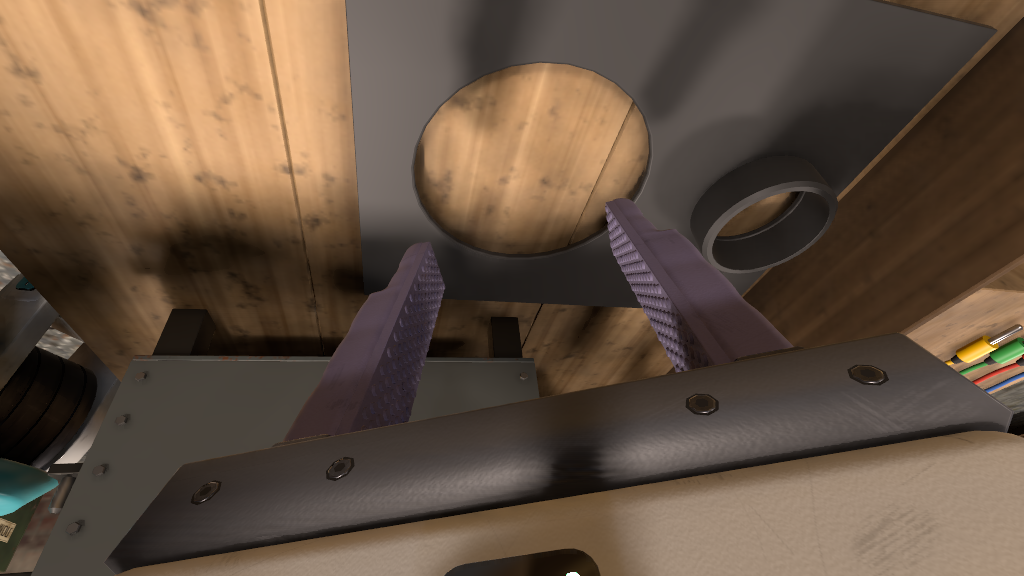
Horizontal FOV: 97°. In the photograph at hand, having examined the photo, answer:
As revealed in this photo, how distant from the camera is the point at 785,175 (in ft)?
0.77

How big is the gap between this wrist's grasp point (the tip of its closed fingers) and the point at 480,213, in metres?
0.08

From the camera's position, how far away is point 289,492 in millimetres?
73

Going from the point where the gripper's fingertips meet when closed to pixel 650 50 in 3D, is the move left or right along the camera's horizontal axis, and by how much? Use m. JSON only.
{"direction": "right", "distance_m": 0.054}

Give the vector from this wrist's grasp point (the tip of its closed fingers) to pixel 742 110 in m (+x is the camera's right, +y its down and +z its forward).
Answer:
(0.107, -0.067, 0.015)

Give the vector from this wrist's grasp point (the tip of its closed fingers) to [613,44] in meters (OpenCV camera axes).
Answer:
(0.038, -0.083, -0.016)

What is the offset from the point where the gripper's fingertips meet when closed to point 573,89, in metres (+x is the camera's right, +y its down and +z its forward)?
(0.025, -0.076, 0.013)

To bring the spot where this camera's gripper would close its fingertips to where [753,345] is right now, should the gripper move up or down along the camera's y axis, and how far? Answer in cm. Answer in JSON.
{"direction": "down", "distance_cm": 3.1}

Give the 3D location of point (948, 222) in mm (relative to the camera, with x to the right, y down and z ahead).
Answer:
(227, -34, 238)

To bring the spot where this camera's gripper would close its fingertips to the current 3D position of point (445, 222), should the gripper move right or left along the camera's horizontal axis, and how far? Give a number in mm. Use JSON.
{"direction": "left", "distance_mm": 45}

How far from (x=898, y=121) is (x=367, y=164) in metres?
0.27

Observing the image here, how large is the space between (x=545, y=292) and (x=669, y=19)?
181 millimetres

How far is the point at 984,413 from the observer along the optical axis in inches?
2.28

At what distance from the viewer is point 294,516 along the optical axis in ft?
0.23

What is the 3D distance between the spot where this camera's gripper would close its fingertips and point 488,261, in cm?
8.6

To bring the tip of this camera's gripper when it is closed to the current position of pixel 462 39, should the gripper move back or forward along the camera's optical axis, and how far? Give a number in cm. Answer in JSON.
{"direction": "back", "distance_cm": 2.3}

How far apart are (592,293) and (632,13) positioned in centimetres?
18.5

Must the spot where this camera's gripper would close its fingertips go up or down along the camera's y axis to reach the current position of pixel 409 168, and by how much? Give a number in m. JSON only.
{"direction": "up", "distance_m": 0.041}

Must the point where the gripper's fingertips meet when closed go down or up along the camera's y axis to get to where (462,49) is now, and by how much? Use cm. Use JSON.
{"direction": "up", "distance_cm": 7.8}

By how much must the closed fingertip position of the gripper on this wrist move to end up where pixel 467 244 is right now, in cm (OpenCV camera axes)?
(-3.2, -0.8, 7.4)
